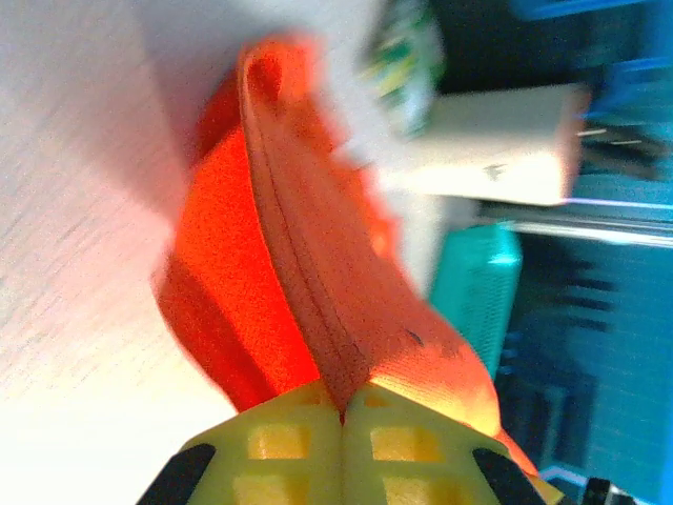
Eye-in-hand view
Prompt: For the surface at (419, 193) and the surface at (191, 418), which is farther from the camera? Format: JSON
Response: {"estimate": "surface at (419, 193)"}

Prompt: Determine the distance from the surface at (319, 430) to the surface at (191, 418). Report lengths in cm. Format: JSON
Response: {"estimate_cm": 30.7}

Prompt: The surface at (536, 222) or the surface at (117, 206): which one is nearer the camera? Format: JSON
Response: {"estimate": "surface at (117, 206)"}

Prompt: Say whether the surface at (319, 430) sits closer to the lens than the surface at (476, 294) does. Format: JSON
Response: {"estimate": true}

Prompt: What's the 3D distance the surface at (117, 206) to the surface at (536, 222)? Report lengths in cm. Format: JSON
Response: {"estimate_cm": 89.3}

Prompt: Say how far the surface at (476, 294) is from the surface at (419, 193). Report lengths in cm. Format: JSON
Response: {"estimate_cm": 36.8}

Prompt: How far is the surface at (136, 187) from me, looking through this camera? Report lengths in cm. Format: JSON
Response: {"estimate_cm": 26.5}

